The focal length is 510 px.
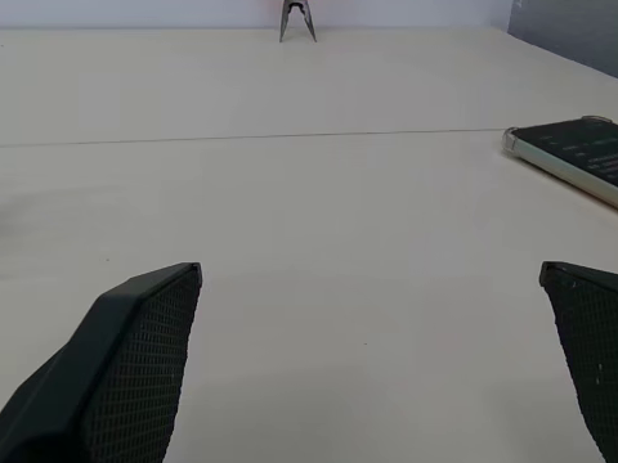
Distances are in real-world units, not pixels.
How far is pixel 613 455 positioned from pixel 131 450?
0.07 meters

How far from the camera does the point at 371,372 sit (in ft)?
0.49

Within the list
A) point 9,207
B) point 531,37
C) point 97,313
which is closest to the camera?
point 97,313

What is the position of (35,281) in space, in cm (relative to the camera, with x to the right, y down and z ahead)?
(-10.1, 1.8, 19.0)

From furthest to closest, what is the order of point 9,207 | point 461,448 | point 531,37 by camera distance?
1. point 531,37
2. point 9,207
3. point 461,448

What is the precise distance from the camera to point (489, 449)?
0.12 m

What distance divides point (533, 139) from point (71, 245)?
0.833 feet

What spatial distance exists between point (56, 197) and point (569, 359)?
9.04 inches

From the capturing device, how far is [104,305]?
0.245 feet

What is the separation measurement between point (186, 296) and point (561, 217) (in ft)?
0.69

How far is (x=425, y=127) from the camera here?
13.44 inches

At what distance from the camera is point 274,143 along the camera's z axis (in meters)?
0.31

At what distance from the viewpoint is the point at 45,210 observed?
0.760ft

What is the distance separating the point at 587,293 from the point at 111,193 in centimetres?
22.0

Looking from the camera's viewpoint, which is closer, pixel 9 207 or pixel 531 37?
pixel 9 207

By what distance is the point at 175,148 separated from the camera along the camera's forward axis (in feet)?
0.98

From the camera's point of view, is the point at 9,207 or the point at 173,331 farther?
the point at 9,207

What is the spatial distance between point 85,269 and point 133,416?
0.14m

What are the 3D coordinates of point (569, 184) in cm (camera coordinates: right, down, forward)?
(14.3, -2.6, 27.4)

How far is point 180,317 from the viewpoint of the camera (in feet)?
0.30

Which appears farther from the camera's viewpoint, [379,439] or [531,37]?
[531,37]

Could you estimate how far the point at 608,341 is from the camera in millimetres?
79

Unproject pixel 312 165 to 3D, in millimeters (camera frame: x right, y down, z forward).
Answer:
(2, -37, 286)
